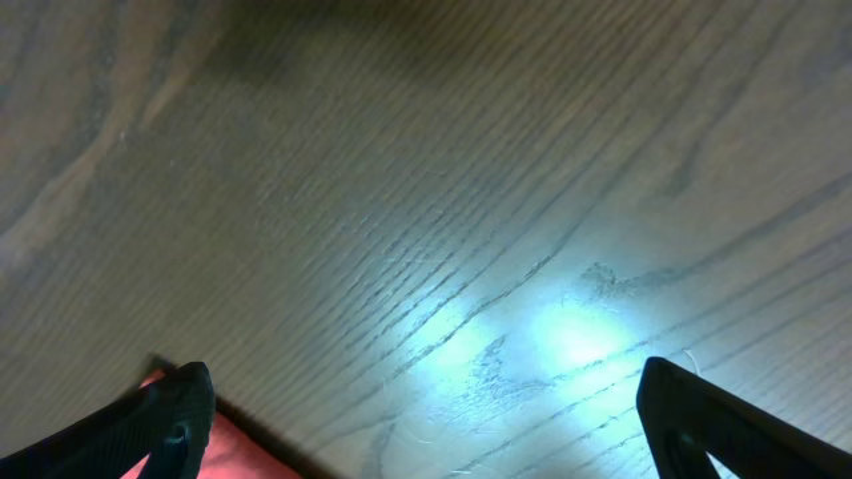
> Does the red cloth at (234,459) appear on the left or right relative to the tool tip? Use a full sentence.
With respect to the fingers, the red cloth at (234,459) is located on the left.
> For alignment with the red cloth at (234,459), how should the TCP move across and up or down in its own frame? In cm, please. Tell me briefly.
Shift 10.4 cm left and 13.8 cm down.
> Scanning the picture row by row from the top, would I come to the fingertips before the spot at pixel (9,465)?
Yes.
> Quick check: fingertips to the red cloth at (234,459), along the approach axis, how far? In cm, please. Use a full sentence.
The approach-axis offset between the TCP and the red cloth at (234,459) is 9.2 cm.
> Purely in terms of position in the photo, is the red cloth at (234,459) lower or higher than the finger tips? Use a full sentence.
In the photo, the red cloth at (234,459) appears lower than the finger tips.
